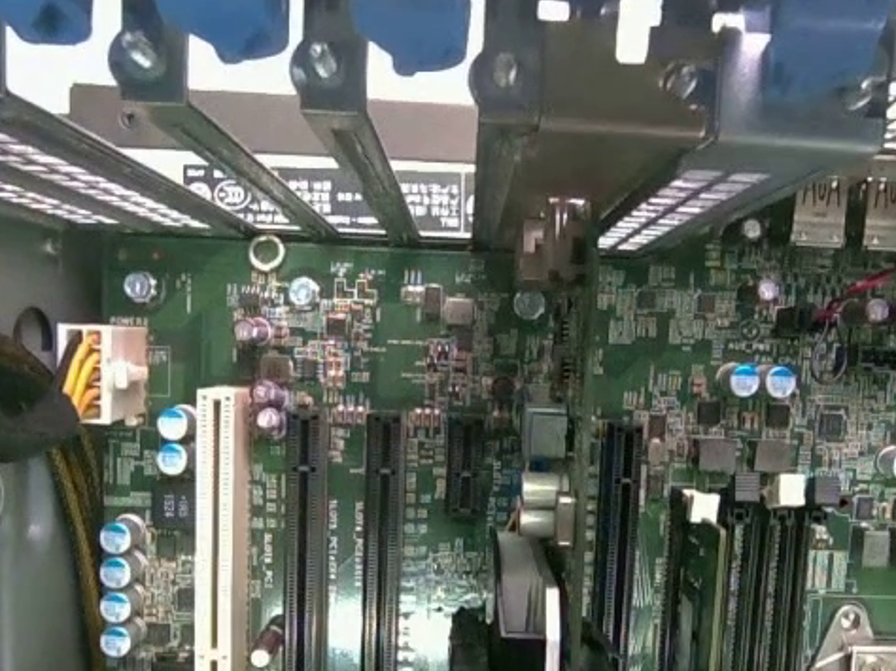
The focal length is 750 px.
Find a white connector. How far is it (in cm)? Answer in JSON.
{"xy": [222, 405], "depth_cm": 18.2}
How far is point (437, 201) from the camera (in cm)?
19.3
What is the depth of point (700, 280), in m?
0.20
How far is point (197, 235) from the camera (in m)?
0.19
